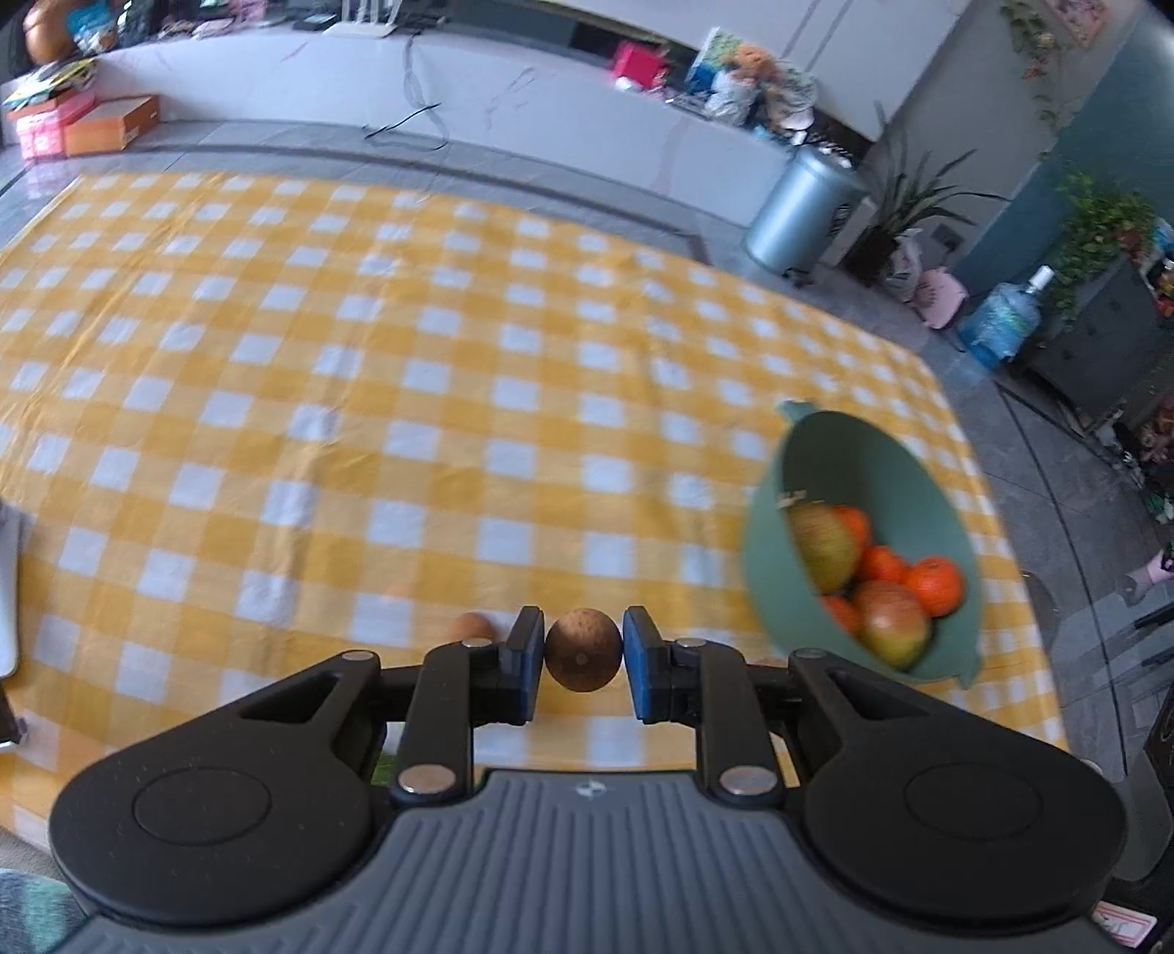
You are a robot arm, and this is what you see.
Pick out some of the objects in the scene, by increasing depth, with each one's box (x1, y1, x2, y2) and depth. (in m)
orange fruit: [820, 595, 861, 638], 0.309 m
orange fruit: [904, 556, 966, 618], 0.321 m
orange fruit: [857, 545, 909, 583], 0.361 m
orange fruit: [834, 505, 872, 550], 0.364 m
green bowl: [743, 402, 982, 686], 0.379 m
silver trash can: [743, 146, 867, 283], 1.326 m
pink box: [610, 40, 666, 90], 1.326 m
teddy bear: [706, 43, 779, 125], 1.365 m
green potted plant: [843, 108, 1007, 285], 1.598 m

